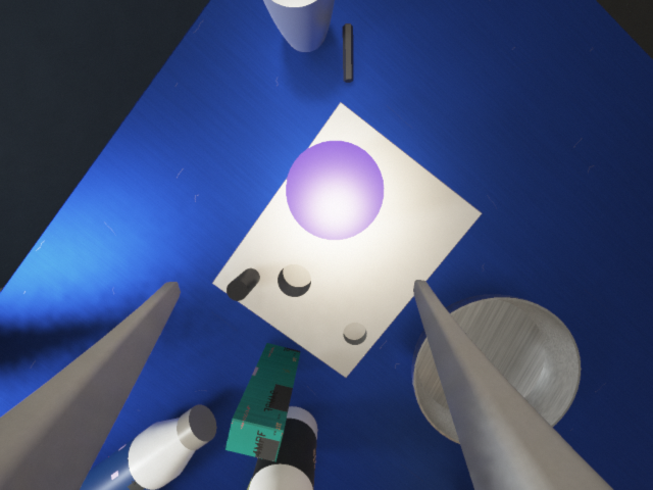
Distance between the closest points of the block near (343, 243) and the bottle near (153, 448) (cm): 11.0
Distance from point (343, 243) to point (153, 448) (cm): 22.0
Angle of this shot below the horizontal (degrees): 81
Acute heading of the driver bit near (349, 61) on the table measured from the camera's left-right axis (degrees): 89
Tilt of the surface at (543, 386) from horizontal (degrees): 63
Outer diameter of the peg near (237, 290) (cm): 1.3
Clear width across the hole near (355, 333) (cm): 1.7
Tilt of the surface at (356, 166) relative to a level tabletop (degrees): 0
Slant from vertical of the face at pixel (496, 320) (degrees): 90
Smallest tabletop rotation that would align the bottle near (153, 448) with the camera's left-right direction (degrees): 37
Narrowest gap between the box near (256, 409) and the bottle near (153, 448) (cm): 5.9
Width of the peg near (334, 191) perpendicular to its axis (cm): 4.9
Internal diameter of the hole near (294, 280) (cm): 2.3
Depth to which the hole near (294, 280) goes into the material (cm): 2.5
